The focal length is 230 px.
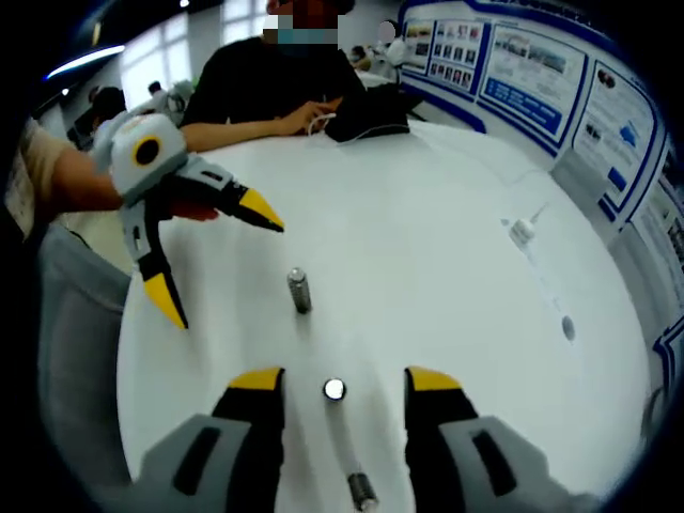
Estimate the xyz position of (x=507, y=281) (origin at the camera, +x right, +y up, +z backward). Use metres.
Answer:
(0.211, -0.023, -0.240)

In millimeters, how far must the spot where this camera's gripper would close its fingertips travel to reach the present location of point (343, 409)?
63

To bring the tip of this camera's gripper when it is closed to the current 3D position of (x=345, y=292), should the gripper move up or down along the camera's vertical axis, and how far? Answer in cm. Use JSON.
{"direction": "up", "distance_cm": 3.4}

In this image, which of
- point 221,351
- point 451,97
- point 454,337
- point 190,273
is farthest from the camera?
point 451,97

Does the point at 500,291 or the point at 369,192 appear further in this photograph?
the point at 369,192

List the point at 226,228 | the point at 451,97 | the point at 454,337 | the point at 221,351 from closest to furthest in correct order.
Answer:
the point at 221,351 < the point at 454,337 < the point at 226,228 < the point at 451,97

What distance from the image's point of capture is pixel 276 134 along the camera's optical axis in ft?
1.476

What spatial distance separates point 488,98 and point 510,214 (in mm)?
2413

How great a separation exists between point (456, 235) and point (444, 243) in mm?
30

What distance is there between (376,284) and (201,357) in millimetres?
190

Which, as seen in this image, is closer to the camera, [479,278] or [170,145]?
[170,145]

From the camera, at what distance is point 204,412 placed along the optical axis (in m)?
0.136

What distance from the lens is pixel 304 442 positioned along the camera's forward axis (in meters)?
0.135

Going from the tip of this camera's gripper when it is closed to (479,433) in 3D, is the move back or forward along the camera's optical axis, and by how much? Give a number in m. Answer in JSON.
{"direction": "back", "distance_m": 0.079}

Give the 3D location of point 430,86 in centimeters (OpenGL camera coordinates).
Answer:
(124.4, 262.6, -237.6)

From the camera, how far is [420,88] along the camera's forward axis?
258.1 cm

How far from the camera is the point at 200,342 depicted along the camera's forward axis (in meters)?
0.175

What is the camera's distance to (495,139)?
64.7 centimetres

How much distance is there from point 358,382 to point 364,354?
26 millimetres

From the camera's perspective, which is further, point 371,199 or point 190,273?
point 371,199

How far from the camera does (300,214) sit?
28.6cm

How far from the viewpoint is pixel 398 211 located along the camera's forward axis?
0.301 metres

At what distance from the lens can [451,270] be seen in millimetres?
245

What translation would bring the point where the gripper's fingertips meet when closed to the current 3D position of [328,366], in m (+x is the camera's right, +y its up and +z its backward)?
(-0.018, -0.025, -0.051)

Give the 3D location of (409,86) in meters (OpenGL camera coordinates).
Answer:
(1.076, 2.990, -2.797)

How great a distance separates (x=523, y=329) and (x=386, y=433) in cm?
19.6

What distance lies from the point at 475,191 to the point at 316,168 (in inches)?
11.60
